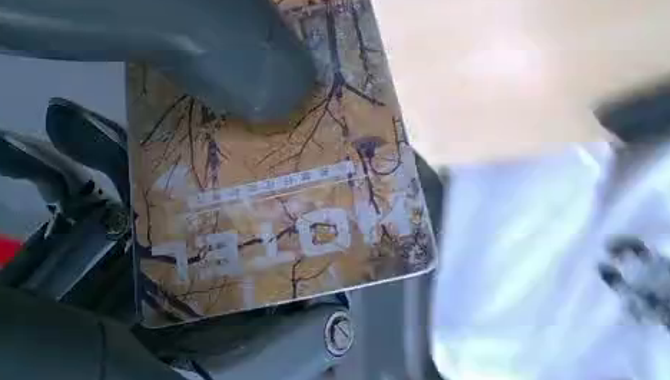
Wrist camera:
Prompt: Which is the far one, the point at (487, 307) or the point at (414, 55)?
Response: The point at (487, 307)

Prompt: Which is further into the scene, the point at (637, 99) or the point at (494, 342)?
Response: The point at (494, 342)

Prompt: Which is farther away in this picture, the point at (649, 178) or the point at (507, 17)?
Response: The point at (649, 178)

